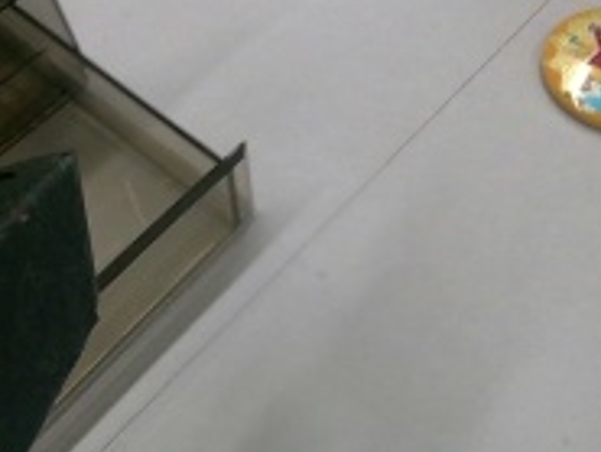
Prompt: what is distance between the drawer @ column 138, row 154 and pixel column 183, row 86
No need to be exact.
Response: 28 mm

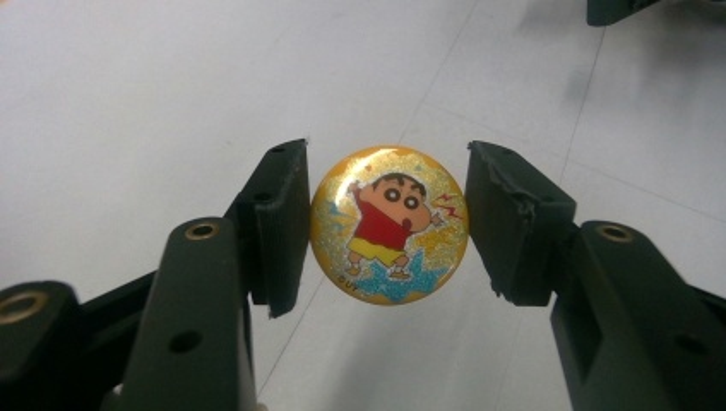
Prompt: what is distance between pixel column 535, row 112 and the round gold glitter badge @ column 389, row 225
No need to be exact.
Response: 189 mm

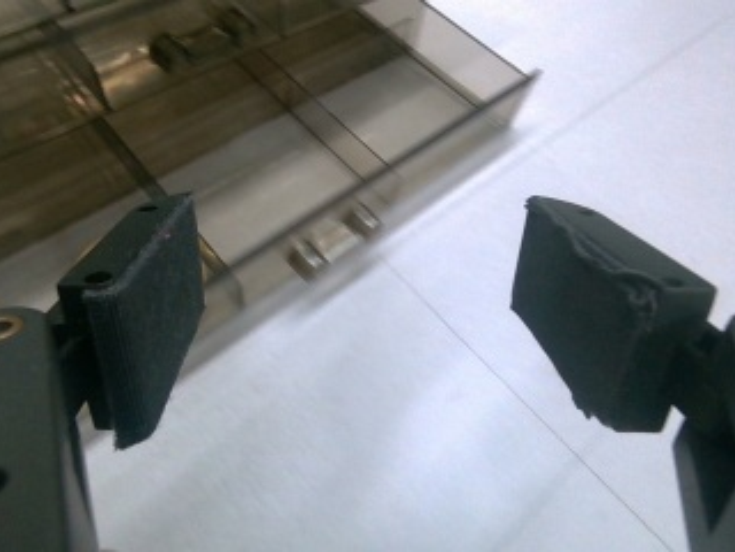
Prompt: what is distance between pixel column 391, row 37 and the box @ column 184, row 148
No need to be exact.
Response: 119 mm

